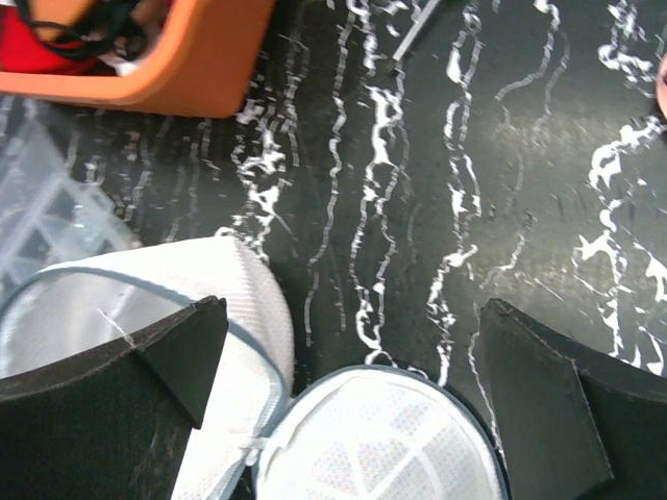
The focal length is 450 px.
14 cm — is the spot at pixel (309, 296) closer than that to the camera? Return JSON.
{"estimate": false}
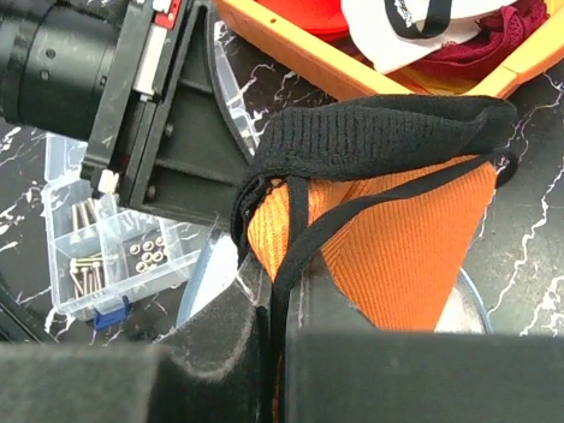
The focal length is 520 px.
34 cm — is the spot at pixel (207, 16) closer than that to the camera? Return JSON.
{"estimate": true}
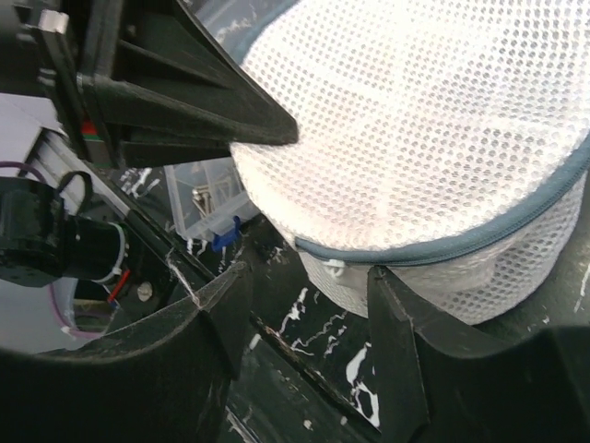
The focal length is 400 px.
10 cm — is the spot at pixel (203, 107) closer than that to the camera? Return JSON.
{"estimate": false}
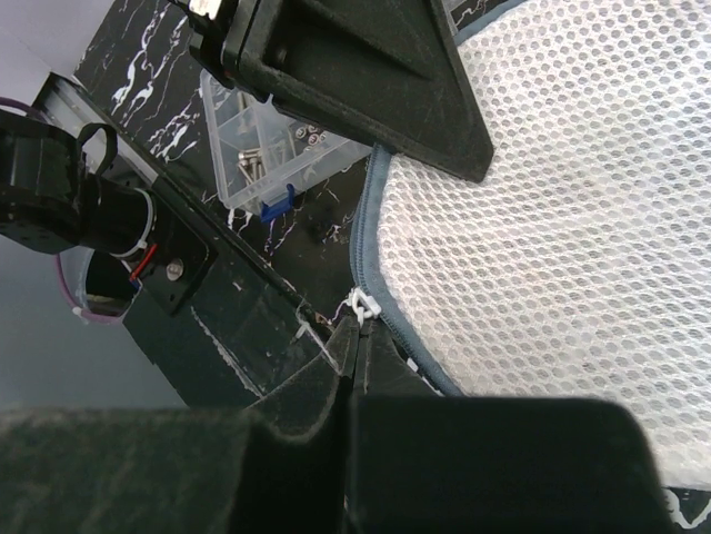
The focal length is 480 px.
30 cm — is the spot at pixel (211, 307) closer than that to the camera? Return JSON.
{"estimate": false}
